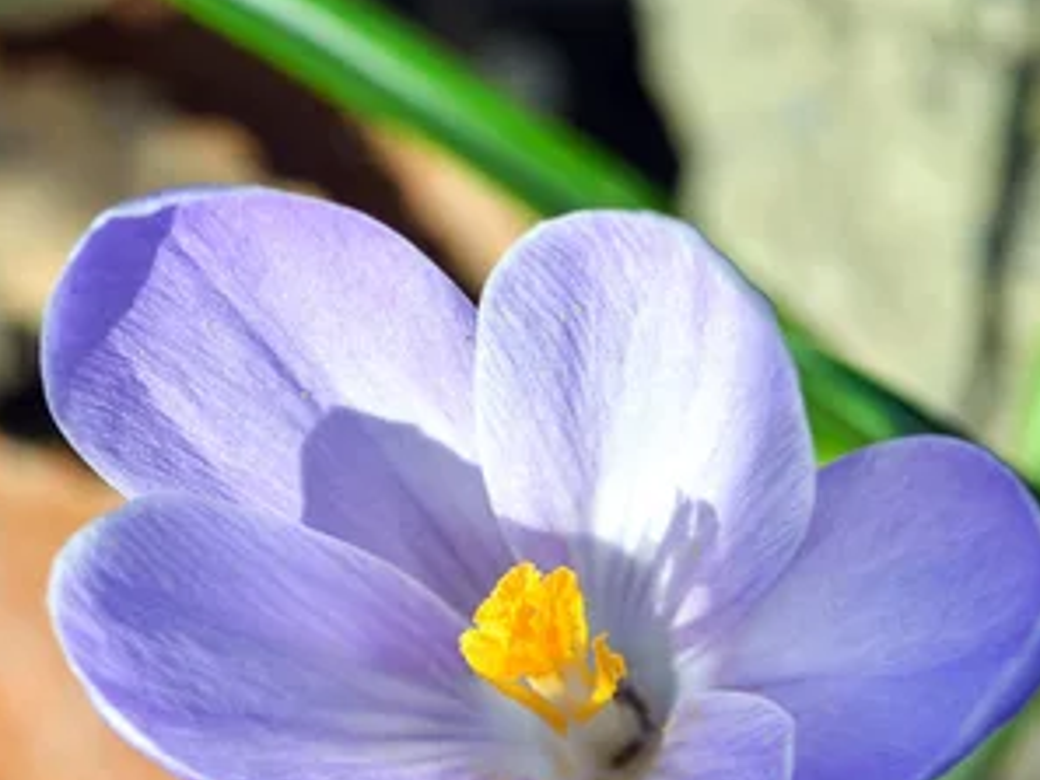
1. how wide the crocus petal located at (278, 372) is (cm)?
1.7 centimeters
2. What's the depth of the yellow stamen in this frame (cm)?
18.9 centimeters
